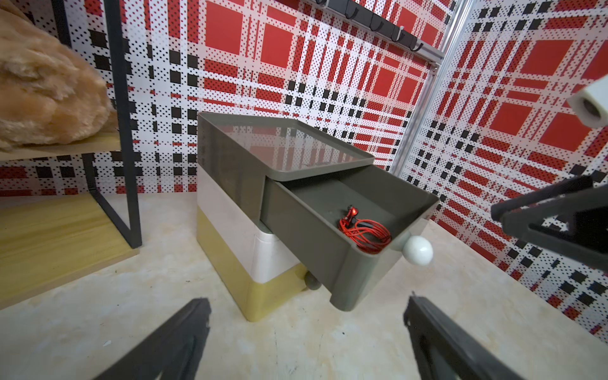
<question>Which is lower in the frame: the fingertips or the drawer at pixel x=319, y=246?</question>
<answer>The fingertips</answer>
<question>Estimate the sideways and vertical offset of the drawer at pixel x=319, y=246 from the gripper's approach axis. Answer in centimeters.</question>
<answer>1.1 centimeters to the right; 3.5 centimeters down</answer>
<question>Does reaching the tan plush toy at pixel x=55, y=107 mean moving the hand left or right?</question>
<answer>Left</answer>
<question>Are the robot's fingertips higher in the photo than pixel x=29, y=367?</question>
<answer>Yes</answer>
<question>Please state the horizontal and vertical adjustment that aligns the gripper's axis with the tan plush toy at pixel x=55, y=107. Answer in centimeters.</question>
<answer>21.9 centimeters to the left; 6.3 centimeters up</answer>
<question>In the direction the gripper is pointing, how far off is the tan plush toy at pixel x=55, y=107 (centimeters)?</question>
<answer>13.3 centimeters</answer>
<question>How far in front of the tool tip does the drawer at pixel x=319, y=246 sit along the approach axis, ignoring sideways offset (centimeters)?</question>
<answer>7.8 centimeters</answer>
